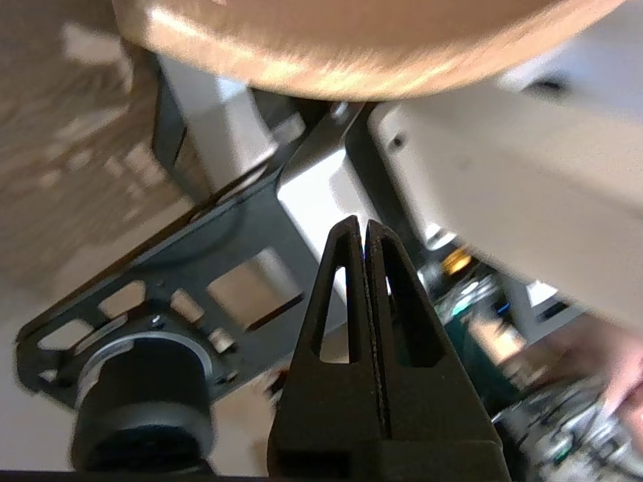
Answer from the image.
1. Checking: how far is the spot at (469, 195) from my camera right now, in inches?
11.1 inches
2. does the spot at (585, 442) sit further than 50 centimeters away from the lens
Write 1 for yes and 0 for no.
1
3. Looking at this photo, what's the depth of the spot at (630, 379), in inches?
33.3 inches
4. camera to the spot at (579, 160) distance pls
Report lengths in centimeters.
18.5 centimeters
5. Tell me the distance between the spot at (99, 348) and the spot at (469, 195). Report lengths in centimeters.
27.5 centimeters
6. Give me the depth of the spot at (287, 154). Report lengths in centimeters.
31.9 centimeters
